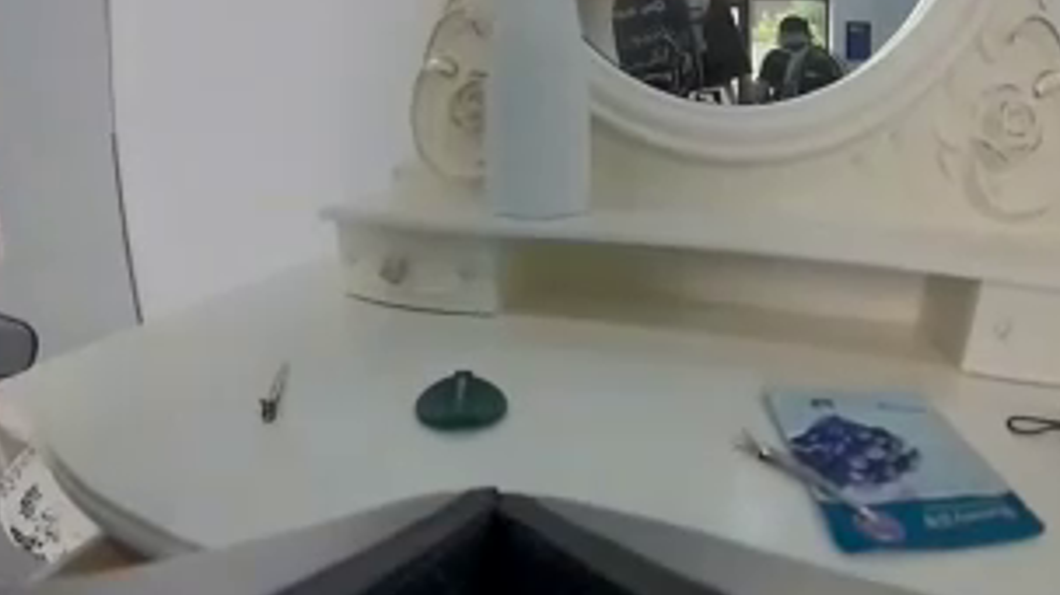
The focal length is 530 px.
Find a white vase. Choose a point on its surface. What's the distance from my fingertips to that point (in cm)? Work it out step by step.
Where the fingertips would meet: pixel (482, 493), depth ≈ 10.7 cm
White vase: pixel (540, 75), depth ≈ 41.3 cm
Ahead = object depth - fingertip depth = 41.3 - 10.7 = 30.6 cm
Right of the fingertips ≈ 2.7 cm
Down from the fingertips ≈ -19.0 cm
Total distance = √(ahead² + right² + down²) = √(30.6² + 2.7² + (-19.0)²) = 36.1 cm
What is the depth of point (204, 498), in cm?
23.1
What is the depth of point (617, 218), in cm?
44.9
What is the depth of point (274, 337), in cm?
42.3
